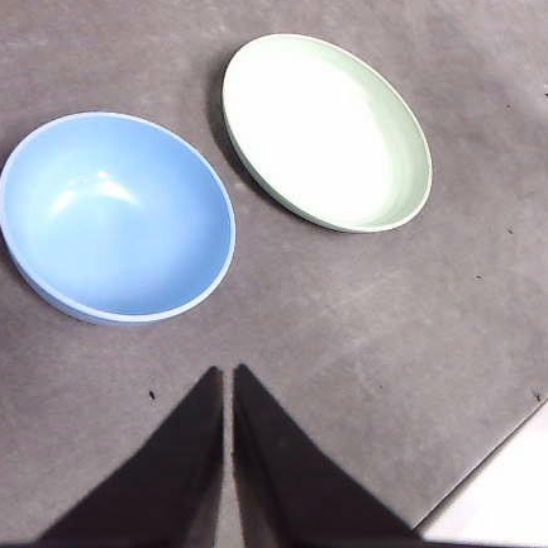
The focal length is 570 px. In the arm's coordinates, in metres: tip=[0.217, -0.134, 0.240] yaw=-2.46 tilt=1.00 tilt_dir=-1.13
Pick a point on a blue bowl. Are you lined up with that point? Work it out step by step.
Blue bowl: pixel (117, 215)
Where the gripper would land if it went straight down: (84, 531)
Offset right in the picture ≈ -0.008 m, ignoring height (the point only appears right of the landing spot because of the viewpoint)
Offset up in the picture ≈ 0.183 m
Picture right, in the arm's axes = (cos(yaw), sin(yaw)) = (cos(-2.46), sin(-2.46)) = (-0.777, -0.630)
Picture up, in the arm's axes = (-sin(yaw), cos(yaw)) = (0.630, -0.777)
Move = offset right · picture right + offset up · picture up = -0.008 · (-0.777, -0.630) + 0.183 · (0.630, -0.777) = (0.122, -0.137) m
Target = tip + move = (0.217, -0.134) + (0.122, -0.137) = (0.339, -0.271) m
Length of the move = √(0.122² + (-0.137)²) = 0.183 m
Lined up (within 0.02 m)? 0.183 ≥ 0.02, so no
